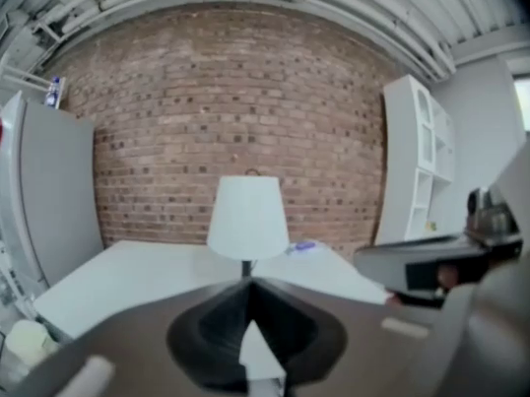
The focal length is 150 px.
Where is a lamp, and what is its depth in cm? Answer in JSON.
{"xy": [247, 216], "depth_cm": 30.6}
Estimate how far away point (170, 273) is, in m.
0.507
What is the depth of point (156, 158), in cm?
77.2
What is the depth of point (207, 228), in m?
0.879
